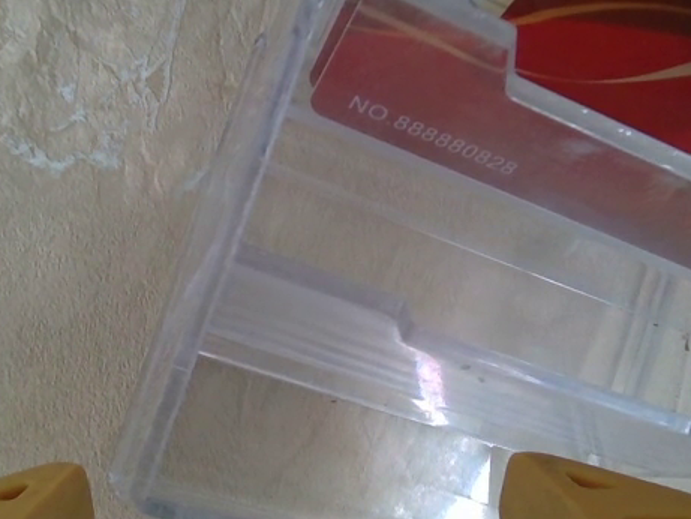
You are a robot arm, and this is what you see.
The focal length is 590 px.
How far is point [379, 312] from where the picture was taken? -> 124 mm
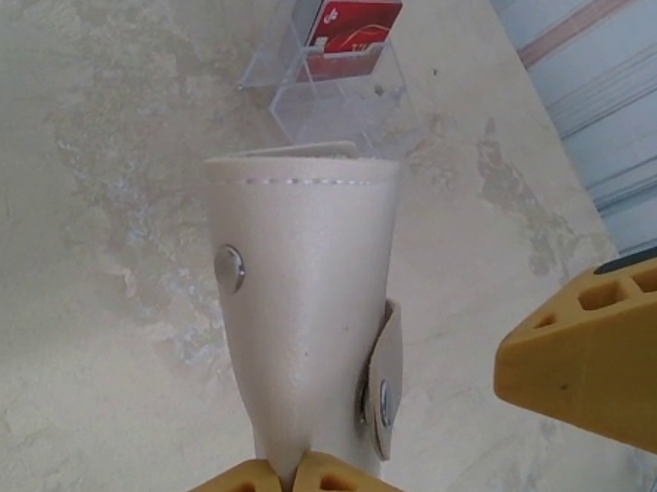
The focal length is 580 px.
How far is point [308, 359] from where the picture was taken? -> 84 mm
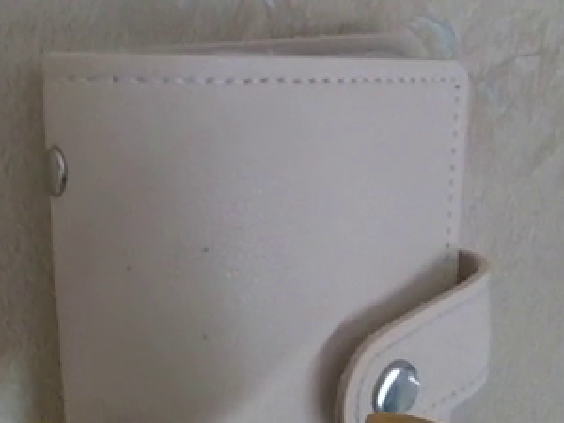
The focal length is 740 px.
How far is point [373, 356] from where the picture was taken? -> 117 mm
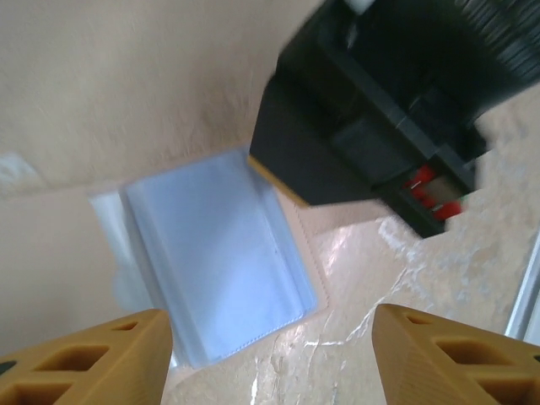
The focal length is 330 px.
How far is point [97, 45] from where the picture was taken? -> 167 mm
